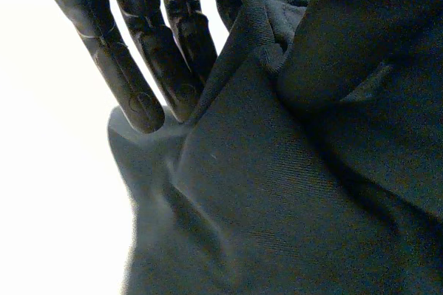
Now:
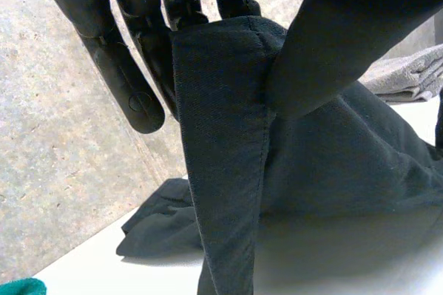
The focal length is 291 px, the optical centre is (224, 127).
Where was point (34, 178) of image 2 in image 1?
out of view
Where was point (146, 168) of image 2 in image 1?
out of view
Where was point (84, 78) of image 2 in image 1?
out of view
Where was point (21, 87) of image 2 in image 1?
out of view
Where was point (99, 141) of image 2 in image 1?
out of view
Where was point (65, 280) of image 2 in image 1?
out of view
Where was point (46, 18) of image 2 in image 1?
out of view
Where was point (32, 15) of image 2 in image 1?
out of view
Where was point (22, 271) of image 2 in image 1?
out of view
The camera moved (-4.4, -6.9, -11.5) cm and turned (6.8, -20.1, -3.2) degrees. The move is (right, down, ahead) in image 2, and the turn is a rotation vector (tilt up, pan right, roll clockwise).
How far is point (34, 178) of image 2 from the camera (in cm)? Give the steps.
Match in image 1: out of view, so can't triangulate
Depth ≈ 57.6 cm
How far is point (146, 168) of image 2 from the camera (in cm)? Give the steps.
Match in image 1: out of view, so can't triangulate
Depth ≈ 69.5 cm
